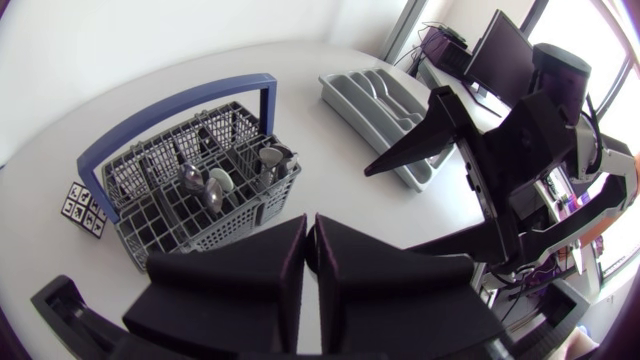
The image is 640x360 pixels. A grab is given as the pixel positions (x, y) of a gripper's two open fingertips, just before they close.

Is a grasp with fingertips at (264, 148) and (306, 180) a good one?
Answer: No

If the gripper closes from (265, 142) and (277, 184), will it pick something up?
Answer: No

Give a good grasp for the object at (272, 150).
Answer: [[274, 184], [293, 145]]

